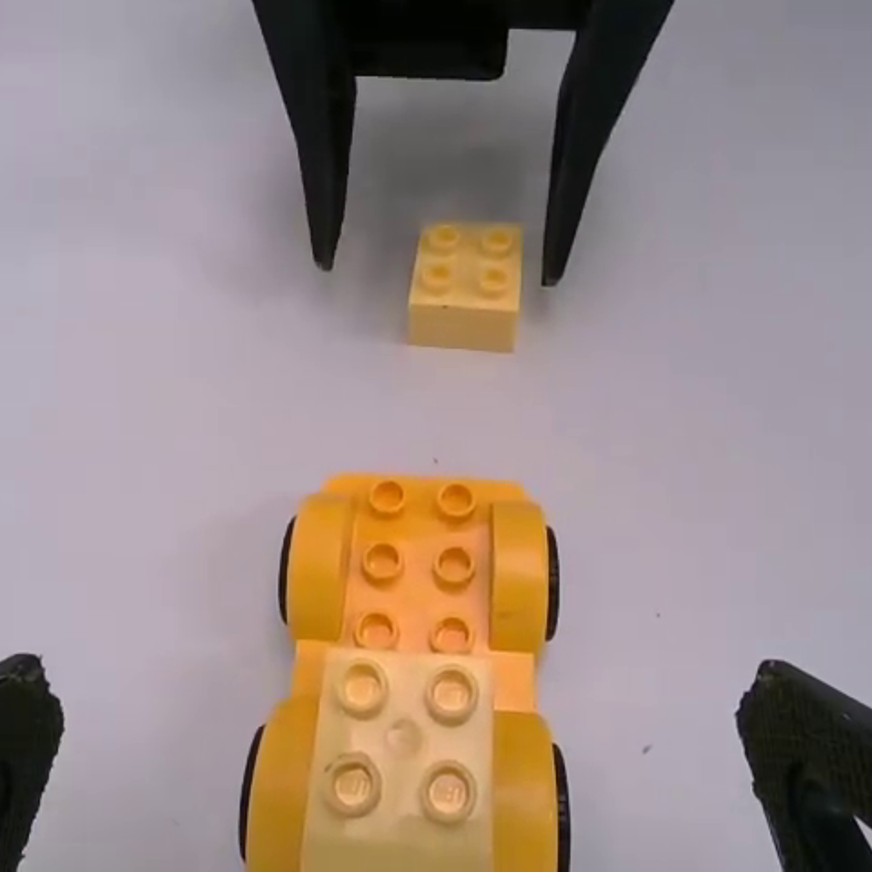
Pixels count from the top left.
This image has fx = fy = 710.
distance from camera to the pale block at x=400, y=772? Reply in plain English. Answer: Close to 4.8 inches.
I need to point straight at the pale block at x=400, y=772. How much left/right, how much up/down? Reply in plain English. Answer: Go 0.0 inches right and 1.2 inches down.
